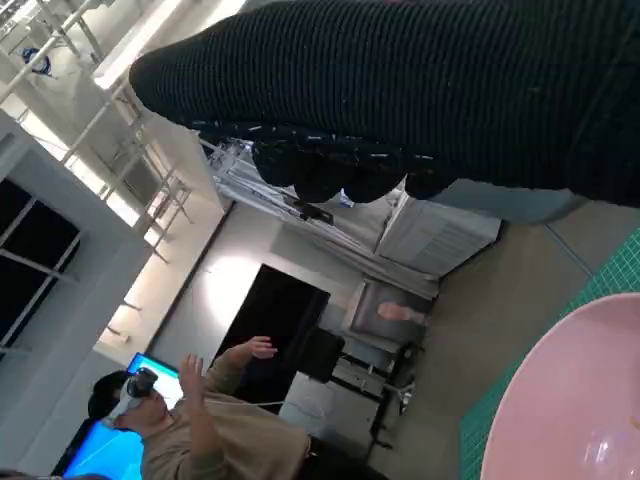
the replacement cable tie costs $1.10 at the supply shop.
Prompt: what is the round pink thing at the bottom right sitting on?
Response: it's sitting on a green mat with a grid pattern.

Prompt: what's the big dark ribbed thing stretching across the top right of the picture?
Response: a black glove

Prompt: Give an estimate of the distance between the glove seen at column 419, row 89 and the spot at pixel column 593, row 166. A rough figure will do.
Response: Roughly 3 centimeters

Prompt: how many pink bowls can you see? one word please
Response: one

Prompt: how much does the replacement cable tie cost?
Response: the replacement cable tie costs $1.10.

